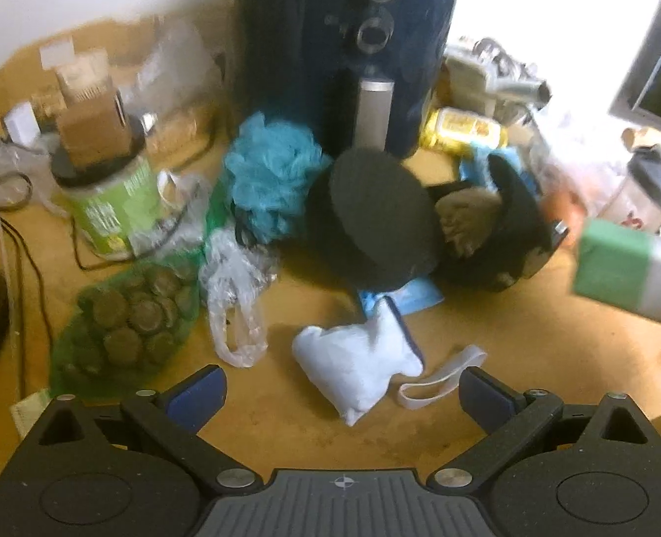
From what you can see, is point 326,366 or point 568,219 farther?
point 568,219

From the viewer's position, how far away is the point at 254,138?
304mm

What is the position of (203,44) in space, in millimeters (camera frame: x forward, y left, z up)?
(432, 183, 321)

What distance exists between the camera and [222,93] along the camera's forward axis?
1.522 feet

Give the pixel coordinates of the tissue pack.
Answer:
(642,276)

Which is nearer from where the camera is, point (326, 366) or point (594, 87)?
point (326, 366)

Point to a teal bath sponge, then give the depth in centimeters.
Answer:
(272, 178), 29.3 centimeters

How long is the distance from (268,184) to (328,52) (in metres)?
0.134

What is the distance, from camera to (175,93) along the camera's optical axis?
0.439 m

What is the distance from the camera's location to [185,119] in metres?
0.429

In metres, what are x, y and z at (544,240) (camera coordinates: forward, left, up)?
(0.291, -0.192, 0.027)

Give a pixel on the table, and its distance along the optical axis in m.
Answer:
[544, 340], 0.326 m

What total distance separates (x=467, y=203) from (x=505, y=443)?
319 millimetres

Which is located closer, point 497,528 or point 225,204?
point 497,528

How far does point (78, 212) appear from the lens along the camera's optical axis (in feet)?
0.888

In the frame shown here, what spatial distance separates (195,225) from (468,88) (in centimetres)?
40.9

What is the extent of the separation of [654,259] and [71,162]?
0.431 metres

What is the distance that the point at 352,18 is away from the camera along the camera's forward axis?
265 millimetres

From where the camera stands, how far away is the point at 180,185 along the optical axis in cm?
37.3

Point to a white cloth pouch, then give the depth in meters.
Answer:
(356,355), 0.249 meters

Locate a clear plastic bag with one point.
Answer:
(234, 286)

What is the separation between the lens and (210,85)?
45.5 centimetres
